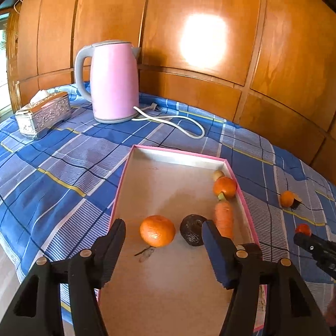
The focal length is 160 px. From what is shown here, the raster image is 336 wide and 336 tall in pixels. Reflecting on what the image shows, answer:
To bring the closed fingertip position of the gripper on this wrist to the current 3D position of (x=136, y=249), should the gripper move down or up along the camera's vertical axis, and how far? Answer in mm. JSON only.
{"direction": "down", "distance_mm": 53}

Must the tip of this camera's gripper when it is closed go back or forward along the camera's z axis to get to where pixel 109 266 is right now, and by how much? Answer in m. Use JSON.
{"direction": "back", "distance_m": 0.060}

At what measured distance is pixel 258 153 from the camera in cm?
40.7

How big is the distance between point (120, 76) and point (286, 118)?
1.795 feet

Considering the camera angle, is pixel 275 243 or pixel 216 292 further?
pixel 275 243

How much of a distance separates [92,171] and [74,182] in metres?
0.039

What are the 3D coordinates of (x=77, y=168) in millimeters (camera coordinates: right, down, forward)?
(-168, -1, 265)

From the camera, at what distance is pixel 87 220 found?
0.192 meters

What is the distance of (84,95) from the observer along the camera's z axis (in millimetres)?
403

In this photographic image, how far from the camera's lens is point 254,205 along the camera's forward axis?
0.868 feet

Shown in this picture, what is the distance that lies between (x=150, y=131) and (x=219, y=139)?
7.56 inches

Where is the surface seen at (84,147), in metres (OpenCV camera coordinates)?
(-0.188, -0.049, 0.322)

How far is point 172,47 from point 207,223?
1.813ft

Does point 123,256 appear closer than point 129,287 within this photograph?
No

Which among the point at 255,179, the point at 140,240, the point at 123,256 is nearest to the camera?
the point at 123,256

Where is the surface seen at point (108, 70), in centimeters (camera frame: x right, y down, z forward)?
(-15.0, -25.7, 33.5)

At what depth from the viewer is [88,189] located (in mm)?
231

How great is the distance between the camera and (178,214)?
0.720ft

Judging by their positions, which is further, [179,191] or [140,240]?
[179,191]

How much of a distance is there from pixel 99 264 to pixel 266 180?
390 mm

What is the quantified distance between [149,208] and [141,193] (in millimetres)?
32

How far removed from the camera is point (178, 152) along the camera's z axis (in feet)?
0.972

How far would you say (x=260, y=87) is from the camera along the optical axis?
40.9 cm

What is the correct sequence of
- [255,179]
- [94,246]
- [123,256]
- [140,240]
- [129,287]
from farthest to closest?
[255,179]
[140,240]
[123,256]
[129,287]
[94,246]

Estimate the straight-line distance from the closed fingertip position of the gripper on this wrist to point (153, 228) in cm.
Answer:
4.3

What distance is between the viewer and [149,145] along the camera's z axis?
354 mm

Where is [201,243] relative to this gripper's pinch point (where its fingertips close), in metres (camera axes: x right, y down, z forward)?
(0.046, 0.047, 0.047)
